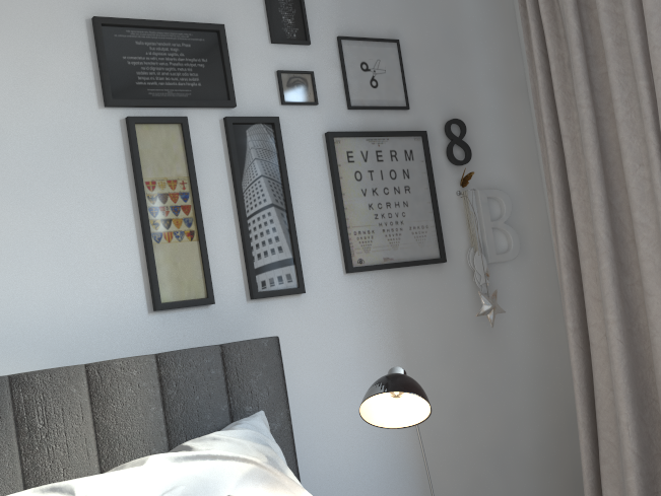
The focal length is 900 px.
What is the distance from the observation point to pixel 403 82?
283 centimetres

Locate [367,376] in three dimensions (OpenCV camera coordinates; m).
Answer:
(0.11, 0.37, 2.59)

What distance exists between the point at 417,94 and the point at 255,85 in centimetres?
57

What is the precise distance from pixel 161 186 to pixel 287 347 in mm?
552

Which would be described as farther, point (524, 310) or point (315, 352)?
point (524, 310)

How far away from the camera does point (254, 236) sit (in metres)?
2.47

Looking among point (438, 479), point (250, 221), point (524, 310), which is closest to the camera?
point (250, 221)

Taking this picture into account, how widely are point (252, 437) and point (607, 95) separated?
1407 mm

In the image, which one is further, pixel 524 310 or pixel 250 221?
pixel 524 310

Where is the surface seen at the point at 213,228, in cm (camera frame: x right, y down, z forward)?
(-31, -5, 242)

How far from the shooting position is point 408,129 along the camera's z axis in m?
2.82

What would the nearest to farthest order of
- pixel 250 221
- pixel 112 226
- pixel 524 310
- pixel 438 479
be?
pixel 112 226
pixel 250 221
pixel 438 479
pixel 524 310

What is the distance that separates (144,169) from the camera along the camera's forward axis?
7.67ft

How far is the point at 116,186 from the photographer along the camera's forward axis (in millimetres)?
2299

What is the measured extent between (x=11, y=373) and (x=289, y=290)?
77 cm

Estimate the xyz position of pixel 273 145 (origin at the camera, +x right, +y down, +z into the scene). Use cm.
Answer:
(-16, -29, 255)

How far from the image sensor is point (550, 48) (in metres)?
2.69

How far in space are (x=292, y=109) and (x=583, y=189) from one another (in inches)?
34.2

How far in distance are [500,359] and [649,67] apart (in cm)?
99

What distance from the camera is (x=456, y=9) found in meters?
3.00

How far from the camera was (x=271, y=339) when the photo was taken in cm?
227

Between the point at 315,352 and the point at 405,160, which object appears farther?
the point at 405,160

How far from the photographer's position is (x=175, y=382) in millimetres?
2119
